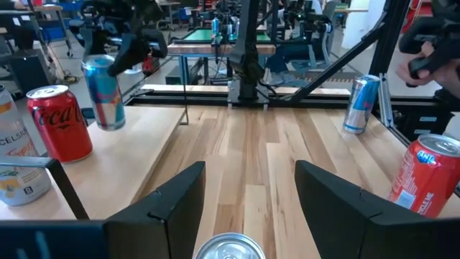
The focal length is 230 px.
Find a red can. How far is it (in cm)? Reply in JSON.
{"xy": [53, 107], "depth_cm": 34.7}
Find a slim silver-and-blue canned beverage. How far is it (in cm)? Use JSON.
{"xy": [103, 83], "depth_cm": 40.1}
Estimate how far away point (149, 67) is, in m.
3.614
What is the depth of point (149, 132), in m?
0.497
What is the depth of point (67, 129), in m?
0.375
